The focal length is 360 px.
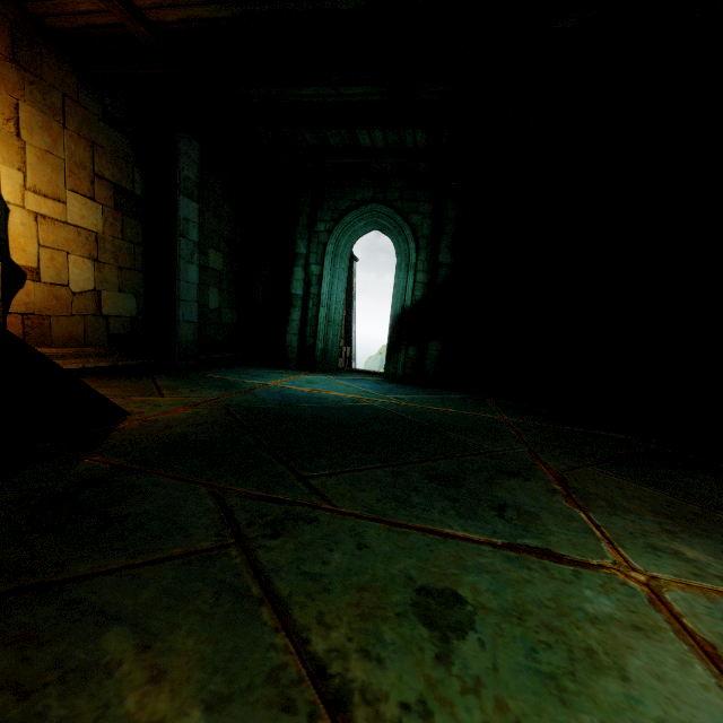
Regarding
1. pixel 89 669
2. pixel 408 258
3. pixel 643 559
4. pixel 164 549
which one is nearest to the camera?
pixel 89 669

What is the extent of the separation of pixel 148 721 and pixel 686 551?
3.03 metres

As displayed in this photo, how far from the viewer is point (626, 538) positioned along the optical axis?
244 centimetres

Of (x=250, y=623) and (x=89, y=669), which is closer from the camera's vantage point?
(x=89, y=669)

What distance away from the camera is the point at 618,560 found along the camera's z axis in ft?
7.07

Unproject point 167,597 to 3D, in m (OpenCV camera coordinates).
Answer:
(-0.81, 0.99, 1.52)

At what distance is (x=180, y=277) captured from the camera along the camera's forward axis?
730 centimetres

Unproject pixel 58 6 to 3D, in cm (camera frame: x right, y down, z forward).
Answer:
(-404, -473, 481)

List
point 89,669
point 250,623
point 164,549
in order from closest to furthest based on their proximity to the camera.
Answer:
point 89,669 < point 250,623 < point 164,549

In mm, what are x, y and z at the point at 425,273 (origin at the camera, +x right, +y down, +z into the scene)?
(1564, -2146, 8859)

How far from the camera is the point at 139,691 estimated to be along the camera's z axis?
1133 mm

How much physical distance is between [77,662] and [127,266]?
6970 mm

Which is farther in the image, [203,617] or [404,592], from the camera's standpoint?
[404,592]

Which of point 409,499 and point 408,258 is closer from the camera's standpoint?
point 409,499

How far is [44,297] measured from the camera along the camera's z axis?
208 inches

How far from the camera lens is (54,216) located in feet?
17.6

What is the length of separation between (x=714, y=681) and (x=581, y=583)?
1.81 feet

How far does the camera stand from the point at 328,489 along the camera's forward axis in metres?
2.69

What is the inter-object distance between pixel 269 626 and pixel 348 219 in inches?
355

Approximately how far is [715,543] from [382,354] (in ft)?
192

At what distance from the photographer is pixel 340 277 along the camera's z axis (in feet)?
31.3

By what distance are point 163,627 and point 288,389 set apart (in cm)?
528

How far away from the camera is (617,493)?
3.25 m
